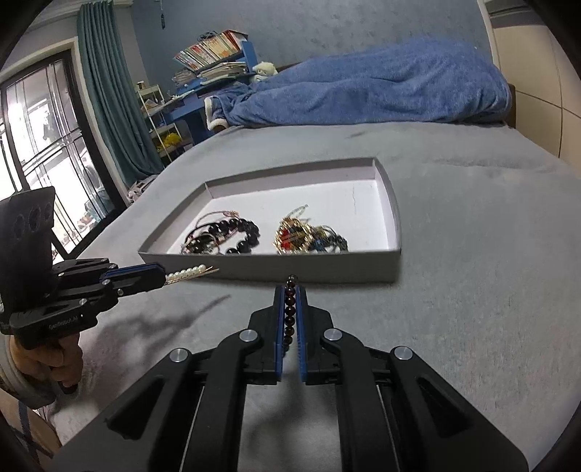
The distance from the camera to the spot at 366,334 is fourteen centimetres.
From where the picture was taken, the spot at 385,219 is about twenty-two centimetres away.
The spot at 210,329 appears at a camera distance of seventeen centimetres.
